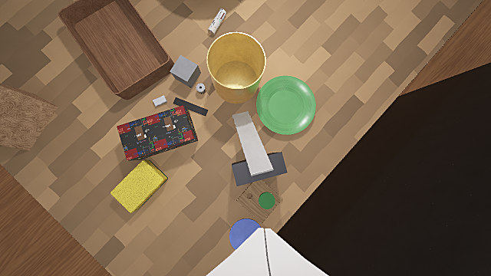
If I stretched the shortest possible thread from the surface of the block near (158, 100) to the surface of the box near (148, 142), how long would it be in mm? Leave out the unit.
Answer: 36
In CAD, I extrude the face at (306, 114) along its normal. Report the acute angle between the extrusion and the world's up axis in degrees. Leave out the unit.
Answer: 26
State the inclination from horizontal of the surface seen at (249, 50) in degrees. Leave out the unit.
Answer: 89
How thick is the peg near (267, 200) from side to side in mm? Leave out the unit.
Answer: 42
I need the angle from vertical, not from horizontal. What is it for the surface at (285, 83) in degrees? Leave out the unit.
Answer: 64
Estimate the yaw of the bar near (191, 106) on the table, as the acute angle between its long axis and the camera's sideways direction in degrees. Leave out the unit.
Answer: 21
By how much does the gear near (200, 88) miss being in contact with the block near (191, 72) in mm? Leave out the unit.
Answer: 15
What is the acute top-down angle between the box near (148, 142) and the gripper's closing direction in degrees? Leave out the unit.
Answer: 21
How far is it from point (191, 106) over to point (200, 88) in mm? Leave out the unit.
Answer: 55
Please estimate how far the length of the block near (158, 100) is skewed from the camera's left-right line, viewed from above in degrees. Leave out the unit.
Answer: 26
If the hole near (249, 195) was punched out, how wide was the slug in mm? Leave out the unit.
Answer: 14
